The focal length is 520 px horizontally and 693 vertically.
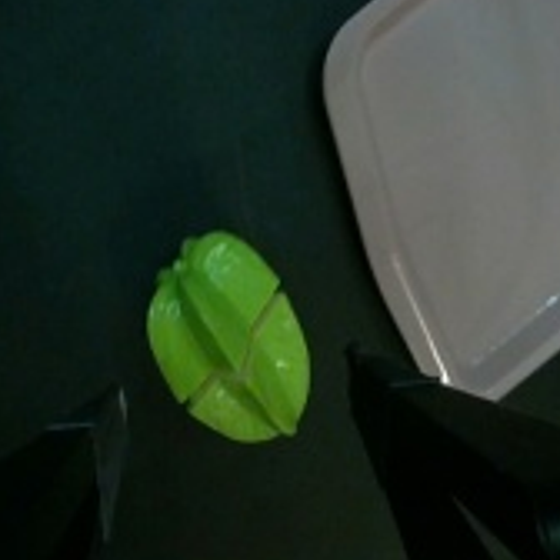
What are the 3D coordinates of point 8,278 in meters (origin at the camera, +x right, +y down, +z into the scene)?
(-0.115, -0.001, 0.212)

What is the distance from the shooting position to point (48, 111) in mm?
206

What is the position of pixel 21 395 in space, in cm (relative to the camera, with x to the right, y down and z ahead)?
(-11.4, 3.8, 22.1)

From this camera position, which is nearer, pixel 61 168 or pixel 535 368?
pixel 61 168

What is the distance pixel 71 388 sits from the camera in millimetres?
225

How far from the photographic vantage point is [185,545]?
9.85 inches

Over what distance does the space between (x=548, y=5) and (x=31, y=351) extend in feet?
0.849

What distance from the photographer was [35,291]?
215mm

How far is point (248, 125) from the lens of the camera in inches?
8.80

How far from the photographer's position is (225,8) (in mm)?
214

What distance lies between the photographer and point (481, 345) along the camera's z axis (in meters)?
0.268

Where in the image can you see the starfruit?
(228, 341)

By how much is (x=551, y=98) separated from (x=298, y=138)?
0.406ft

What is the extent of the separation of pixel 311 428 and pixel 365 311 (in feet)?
0.163

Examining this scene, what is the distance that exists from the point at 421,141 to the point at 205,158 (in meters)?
0.098

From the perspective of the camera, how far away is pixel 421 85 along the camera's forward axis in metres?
0.238
